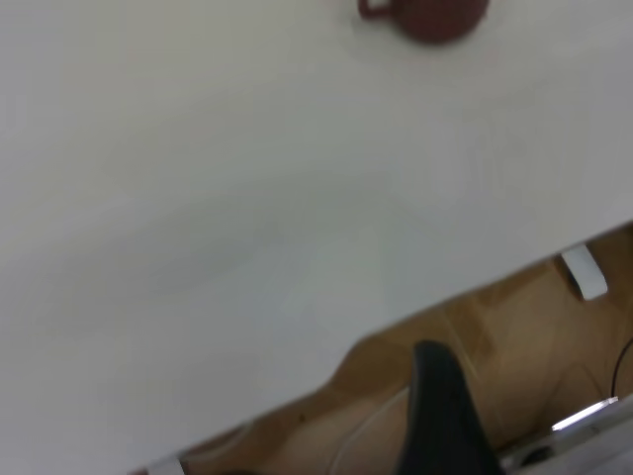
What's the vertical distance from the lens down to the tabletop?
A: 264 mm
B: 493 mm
B: 493 mm
